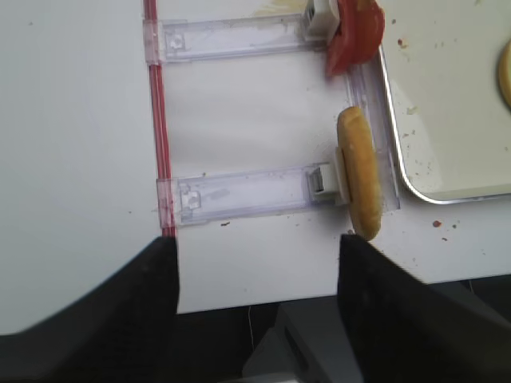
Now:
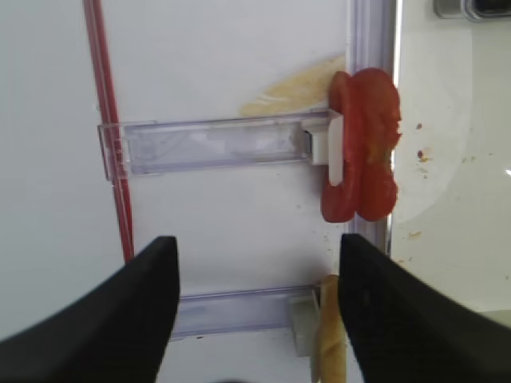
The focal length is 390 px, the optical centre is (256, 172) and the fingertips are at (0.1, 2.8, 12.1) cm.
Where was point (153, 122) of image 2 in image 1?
[185, 21]
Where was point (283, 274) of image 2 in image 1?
[300, 153]
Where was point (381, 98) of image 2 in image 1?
out of view
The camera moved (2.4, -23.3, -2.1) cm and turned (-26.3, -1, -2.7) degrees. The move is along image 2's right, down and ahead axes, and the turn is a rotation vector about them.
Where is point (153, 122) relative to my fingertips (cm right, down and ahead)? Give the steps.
In image 1: (185, 21)
Lens distortion: small
Without the rotation = (185, 21) rotated by (26.3, 1, 2.7) degrees = (182, -257)
Parallax in y = -257 - 122 = -379 px
Pixels from centre = -257 - 172 = -429 px
Depth = (focal length * move down - pixels from centre * move ahead) / parallax = (390 * (-23.3) - (-429) * (-2.1)) / (-379) = (-9087 - 900.9) / (-379) = -9987.9 / (-379) = 26.4 cm
Right of the camera = (x - centre x) * depth / focal length = (153 - 256) * 26.4 / 390 = -7.0 cm
Down from the camera = (y - centre y) * depth / focal length = (122 - 172) * 26.4 / 390 = -3.4 cm
From the fingertips = (right, down, depth) - fingertips = (-7.0, -3.4, 26.4) - (0.1, 2.8, 12.1) = (-7.1, -6.2, 14.3) cm
Would closing now pinch that exact spot? no
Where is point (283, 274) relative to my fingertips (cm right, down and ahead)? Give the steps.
In image 1: (300, 153)
Lens distortion: small
Without the rotation = (300, 153) rotated by (26.3, 1, 2.7) degrees = (319, -42)
Parallax in y = -42 - 274 = -316 px
Pixels from centre = -42 - 172 = -214 px
Depth = (focal length * move down - pixels from centre * move ahead) / parallax = (390 * (-23.3) - (-214) * (-2.1)) / (-316) = (-9087 - 449.4) / (-316) = -9536.4 / (-316) = 30.2 cm
Right of the camera = (x - centre x) * depth / focal length = (283 - 256) * 30.2 / 390 = 2.1 cm
Down from the camera = (y - centre y) * depth / focal length = (274 - 172) * 30.2 / 390 = 7.9 cm
From the fingertips = (right, down, depth) - fingertips = (2.1, 7.9, 30.2) - (0.1, 2.8, 12.1) = (2.0, 5.1, 18.1) cm
Would closing now pinch that exact spot? no
